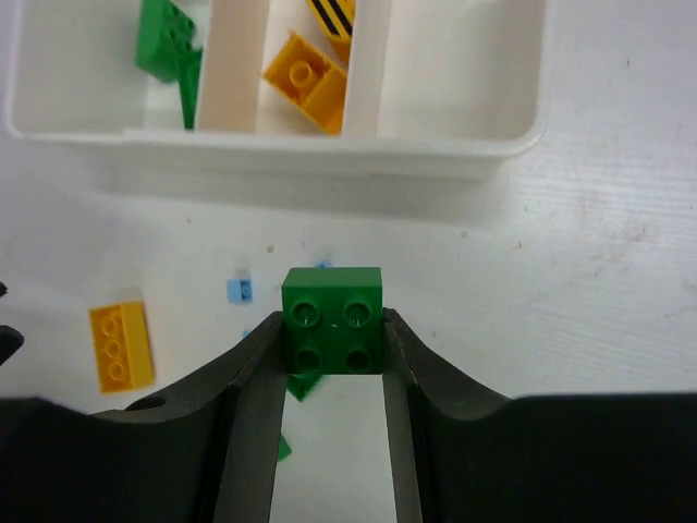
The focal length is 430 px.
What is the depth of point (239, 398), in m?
0.08
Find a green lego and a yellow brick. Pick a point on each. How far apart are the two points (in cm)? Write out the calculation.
Green lego: pixel (332, 305), depth ≈ 12.5 cm
Yellow brick: pixel (120, 329), depth ≈ 30.9 cm
Gap across the image ≈ 16.5 cm
Depth gap = 30.9 - 12.5 = 18.4 cm
Straight-line distance = √(gap across the image² + depth gap²) = √(16.5² + 18.4²) = 24.7 cm
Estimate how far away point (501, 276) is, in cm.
25.4
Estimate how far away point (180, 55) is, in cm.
30.1
